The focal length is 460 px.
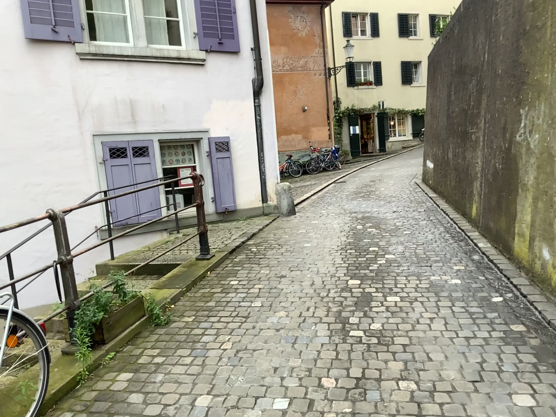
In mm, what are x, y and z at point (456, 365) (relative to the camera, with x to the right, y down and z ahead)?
(1026, 877, 2570)

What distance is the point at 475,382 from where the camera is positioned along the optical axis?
2.39 meters

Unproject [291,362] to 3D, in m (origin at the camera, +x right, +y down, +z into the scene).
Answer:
(0.11, 0.92, 2.74)

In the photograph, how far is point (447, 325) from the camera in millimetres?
3055

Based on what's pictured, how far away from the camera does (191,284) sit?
4.25m

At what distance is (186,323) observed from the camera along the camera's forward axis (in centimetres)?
342

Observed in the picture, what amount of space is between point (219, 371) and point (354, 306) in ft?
4.07

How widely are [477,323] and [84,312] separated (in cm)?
258

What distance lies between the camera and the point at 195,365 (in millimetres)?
2807

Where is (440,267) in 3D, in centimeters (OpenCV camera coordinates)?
(154, 54, 422)

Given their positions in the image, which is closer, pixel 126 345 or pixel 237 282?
pixel 126 345

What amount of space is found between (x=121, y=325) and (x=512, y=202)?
357 cm

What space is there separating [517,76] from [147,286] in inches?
154

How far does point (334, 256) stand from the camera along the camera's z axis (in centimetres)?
483

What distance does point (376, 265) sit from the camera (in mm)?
4418

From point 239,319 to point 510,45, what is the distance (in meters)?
3.75

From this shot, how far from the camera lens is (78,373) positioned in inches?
106

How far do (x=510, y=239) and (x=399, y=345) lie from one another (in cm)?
211

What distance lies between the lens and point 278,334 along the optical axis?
3125 mm
